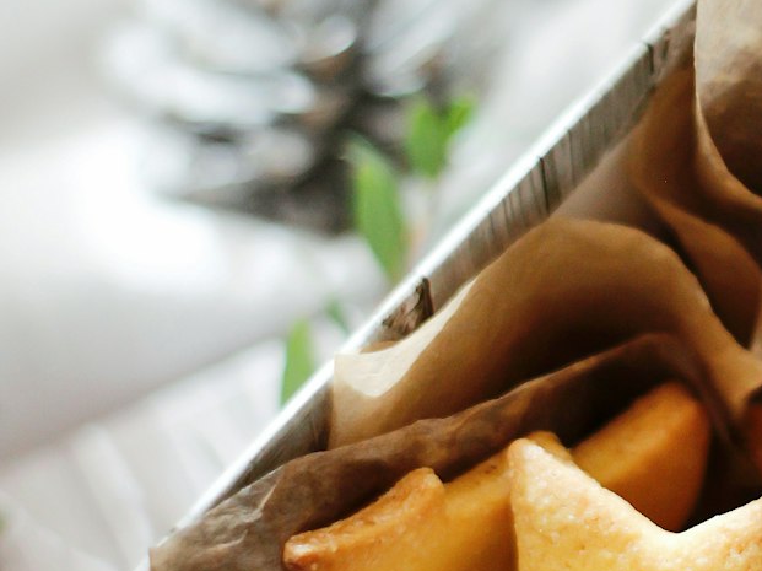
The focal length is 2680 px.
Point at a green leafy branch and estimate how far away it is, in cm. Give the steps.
Location: (381, 213)
Opposite edges: (281, 399), (459, 97)
Apparent size = √((459 − 281)² + (399 − 97)²) = 351 px
Physical size ≈ 5.1 cm
Depth = focal length × physical size ÷ apparent size = 2680 × 5.1 ÷ 351 = 38.9 cm
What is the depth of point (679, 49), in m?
0.32
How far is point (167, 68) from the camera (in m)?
0.52
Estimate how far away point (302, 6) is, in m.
0.52
